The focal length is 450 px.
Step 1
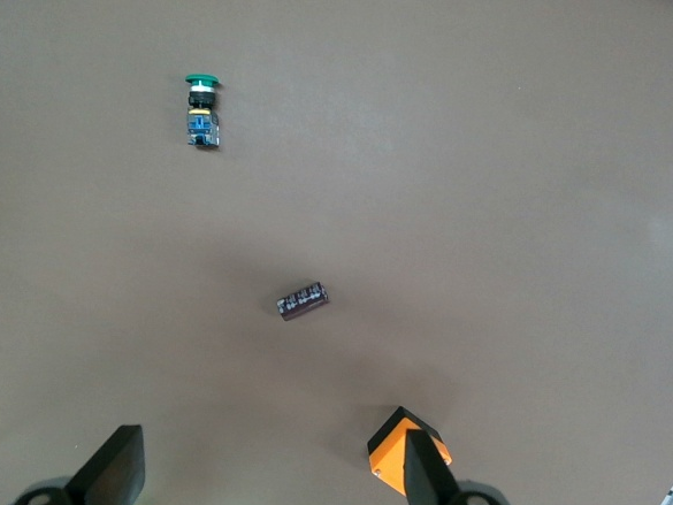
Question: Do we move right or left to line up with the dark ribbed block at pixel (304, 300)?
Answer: right

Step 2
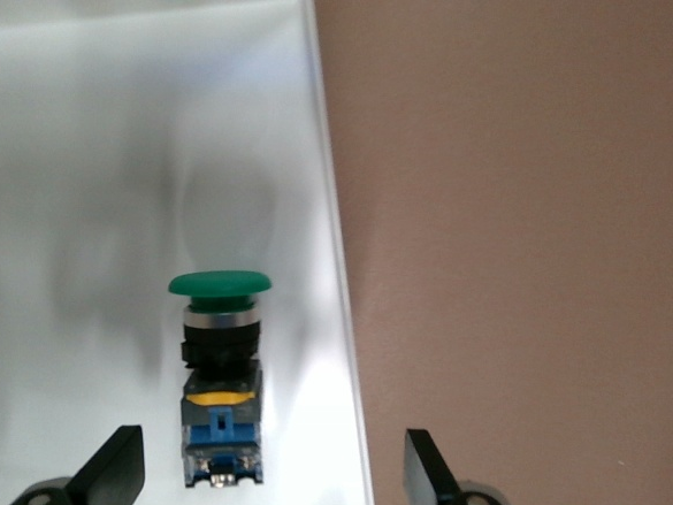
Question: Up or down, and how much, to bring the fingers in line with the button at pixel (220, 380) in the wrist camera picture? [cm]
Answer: 2.1 up

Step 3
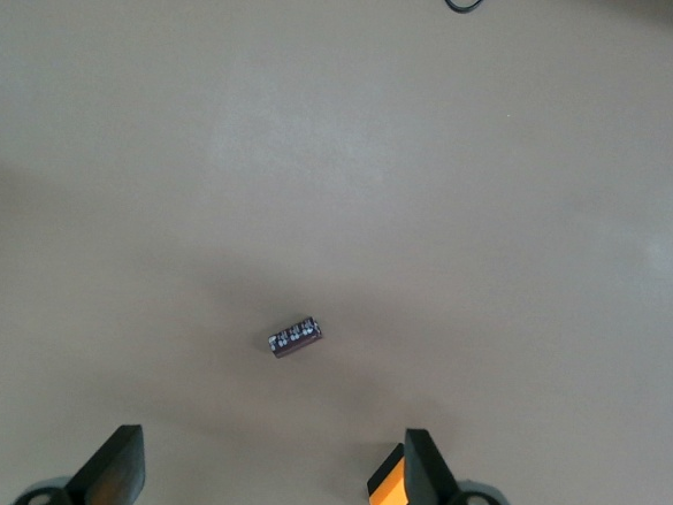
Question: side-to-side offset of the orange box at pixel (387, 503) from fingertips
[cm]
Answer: 11.0 to the right

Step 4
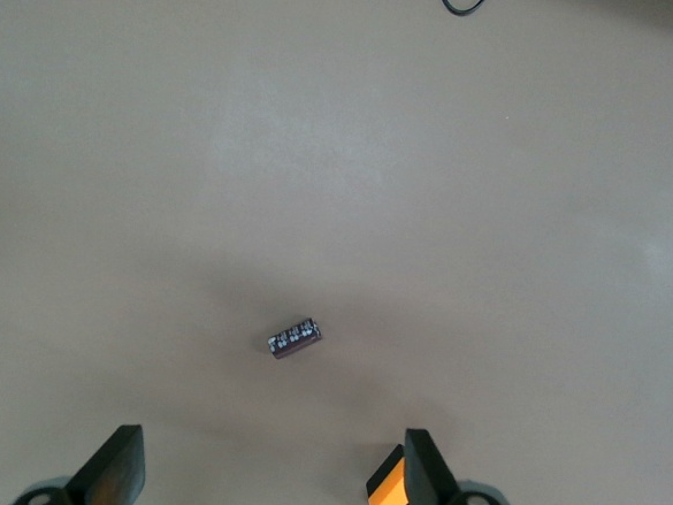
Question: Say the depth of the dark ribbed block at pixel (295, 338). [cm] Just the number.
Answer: 54.4

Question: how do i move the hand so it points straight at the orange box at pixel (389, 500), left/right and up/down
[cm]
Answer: 11.3 to the right, 25.2 down

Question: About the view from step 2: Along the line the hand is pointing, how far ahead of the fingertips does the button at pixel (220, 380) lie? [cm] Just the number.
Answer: 0.5

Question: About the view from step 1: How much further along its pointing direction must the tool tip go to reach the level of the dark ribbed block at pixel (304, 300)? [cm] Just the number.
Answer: 39.8

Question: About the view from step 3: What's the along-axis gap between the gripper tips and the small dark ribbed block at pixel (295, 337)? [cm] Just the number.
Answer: 37.5

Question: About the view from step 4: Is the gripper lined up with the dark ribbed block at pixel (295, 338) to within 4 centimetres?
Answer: no

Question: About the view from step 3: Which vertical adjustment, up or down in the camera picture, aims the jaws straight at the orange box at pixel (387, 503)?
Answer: down

